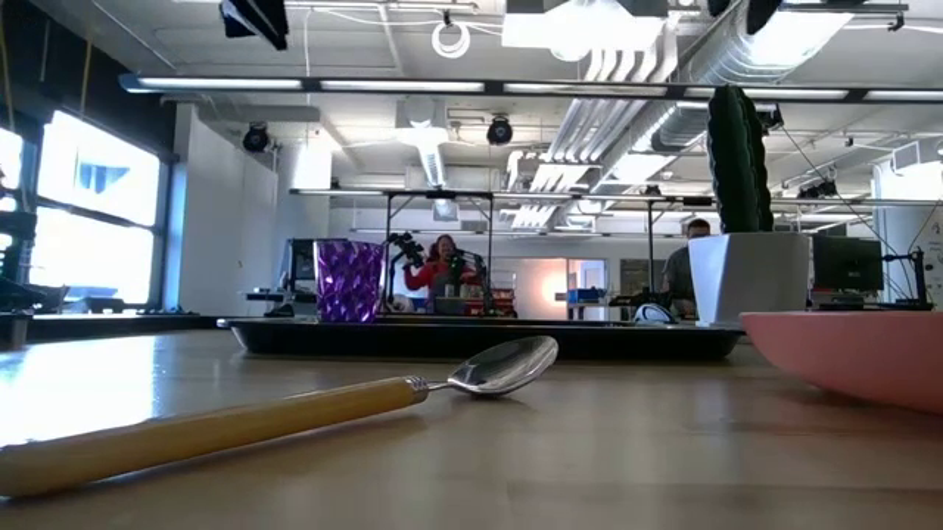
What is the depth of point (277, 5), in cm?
43.3
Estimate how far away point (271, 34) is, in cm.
45.4
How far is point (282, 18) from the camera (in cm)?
43.5
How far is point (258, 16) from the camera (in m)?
0.46
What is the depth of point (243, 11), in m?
0.45
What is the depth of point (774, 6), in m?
0.27
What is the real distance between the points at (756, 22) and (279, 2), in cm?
38.5
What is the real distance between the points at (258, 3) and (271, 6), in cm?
1.1
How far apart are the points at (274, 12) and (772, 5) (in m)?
0.39
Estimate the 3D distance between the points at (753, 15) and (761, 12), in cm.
0.6
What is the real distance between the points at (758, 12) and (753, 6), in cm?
0.9
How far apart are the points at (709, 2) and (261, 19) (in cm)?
39.0
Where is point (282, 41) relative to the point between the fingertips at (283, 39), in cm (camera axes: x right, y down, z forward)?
-0.5, -0.1, 0.8
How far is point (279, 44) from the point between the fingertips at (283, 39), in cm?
1.0
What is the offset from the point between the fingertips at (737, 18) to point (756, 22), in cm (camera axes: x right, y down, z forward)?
1.1, 0.3, 0.0
